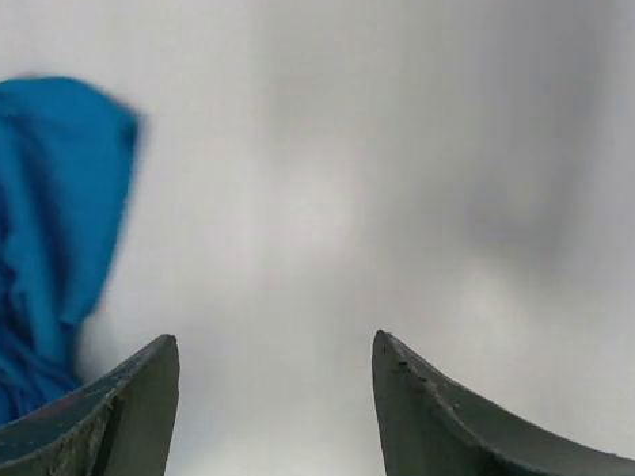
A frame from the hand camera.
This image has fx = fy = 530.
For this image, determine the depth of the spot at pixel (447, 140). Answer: About 0.184 meters.
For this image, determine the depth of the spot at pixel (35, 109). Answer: About 0.279 meters.
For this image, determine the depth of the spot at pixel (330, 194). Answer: About 0.211 meters.
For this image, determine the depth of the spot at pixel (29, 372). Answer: About 0.325 meters.
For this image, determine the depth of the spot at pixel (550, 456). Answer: About 0.069 meters.
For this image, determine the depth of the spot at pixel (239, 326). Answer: About 0.252 meters.
